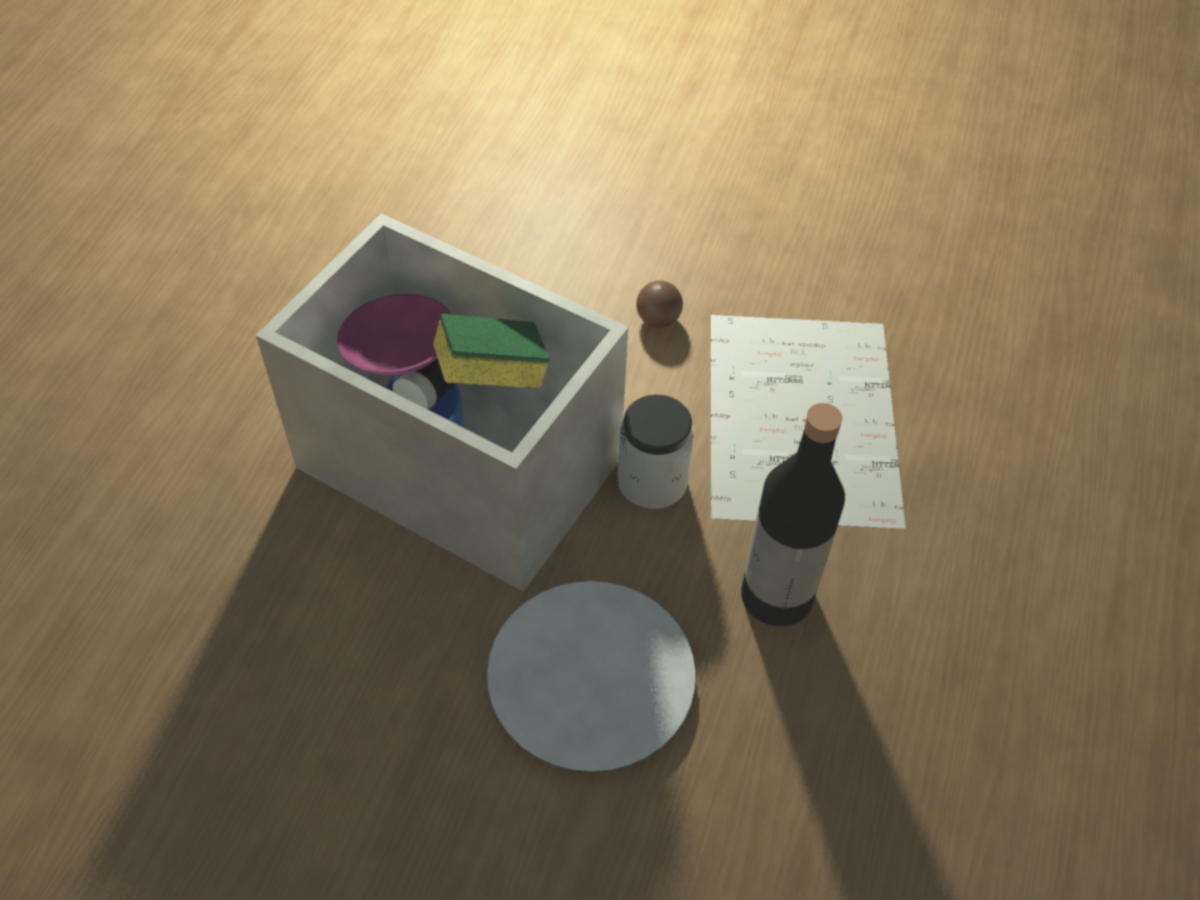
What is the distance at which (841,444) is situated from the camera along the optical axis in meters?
1.419

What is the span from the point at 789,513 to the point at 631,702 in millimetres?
254

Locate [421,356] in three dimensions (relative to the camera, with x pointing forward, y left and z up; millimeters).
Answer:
(1285, 183, 96)

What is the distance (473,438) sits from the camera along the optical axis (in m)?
1.140

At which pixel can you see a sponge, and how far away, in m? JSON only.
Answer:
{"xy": [490, 351], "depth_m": 1.205}

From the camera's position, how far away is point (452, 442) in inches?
45.26

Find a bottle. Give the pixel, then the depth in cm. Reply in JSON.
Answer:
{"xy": [795, 525], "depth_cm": 113.0}

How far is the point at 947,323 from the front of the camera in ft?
5.025

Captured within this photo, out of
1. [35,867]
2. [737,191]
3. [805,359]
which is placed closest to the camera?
[35,867]

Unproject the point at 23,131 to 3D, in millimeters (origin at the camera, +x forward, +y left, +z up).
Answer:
(1708, 786, 434)

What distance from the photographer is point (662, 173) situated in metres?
1.682

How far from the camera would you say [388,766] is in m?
1.183

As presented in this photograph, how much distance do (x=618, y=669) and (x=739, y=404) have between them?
0.369 m

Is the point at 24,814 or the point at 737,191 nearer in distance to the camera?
the point at 24,814

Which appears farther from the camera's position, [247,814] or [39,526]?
[39,526]

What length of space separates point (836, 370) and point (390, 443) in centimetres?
55.9

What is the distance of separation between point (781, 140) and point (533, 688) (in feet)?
2.906

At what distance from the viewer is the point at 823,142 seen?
1726mm

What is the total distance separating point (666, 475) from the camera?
1.307 metres
